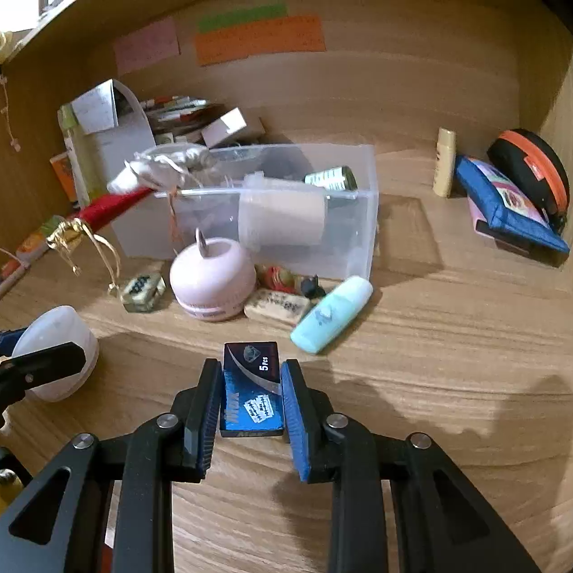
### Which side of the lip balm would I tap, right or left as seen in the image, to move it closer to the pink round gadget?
right

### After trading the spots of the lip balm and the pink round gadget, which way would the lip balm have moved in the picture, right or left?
left

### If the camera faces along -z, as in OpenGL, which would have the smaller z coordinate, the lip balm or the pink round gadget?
the lip balm

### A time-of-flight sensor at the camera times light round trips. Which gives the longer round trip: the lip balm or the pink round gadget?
the lip balm

